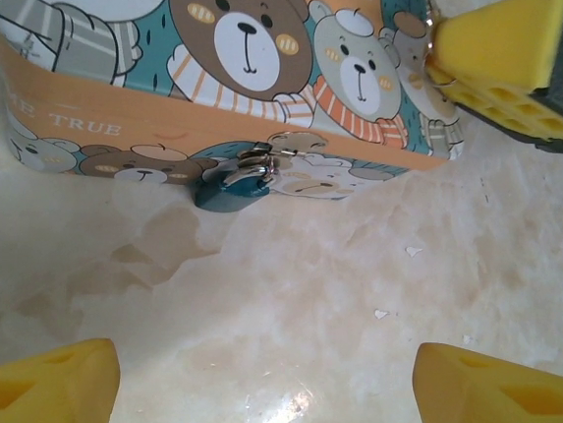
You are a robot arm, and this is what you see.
The depth at the padlock located at (233, 191) is 16 centimetres.
The depth of the point at (58, 86) is 9 centimetres.
Measured from the camera, the closer of the point at (355, 308) and the point at (487, 77) is the point at (487, 77).
From the camera, the point at (358, 352) is more distant than the point at (205, 244) by 3 centimetres.
In camera coordinates, the point at (49, 301) has a depth of 13 centimetres.
Relative to the camera, the point at (161, 241) sits at a depth of 16 centimetres.
